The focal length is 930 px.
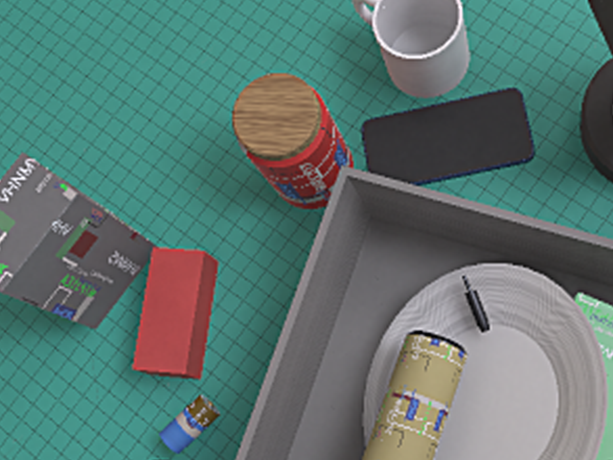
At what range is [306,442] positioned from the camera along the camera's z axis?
81.7cm

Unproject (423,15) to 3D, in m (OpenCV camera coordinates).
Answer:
(0.112, -0.204, 0.891)

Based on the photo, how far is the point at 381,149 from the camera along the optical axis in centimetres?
87.3

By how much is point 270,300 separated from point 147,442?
0.171 m

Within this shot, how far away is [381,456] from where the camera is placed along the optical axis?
2.321 ft

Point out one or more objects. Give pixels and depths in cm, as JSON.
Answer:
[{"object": "plate", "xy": [503, 406], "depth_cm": 72.4}, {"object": "block", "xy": [176, 312], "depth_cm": 84.2}, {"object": "box", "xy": [51, 245], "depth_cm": 76.7}]

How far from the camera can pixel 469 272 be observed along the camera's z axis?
0.764m

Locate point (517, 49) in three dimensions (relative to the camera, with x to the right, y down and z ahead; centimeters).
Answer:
(20.0, -17.1, 87.7)

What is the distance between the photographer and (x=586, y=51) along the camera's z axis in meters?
0.860

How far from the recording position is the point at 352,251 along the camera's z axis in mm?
831

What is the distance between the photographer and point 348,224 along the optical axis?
31.30 inches

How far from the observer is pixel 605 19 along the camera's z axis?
2.202ft
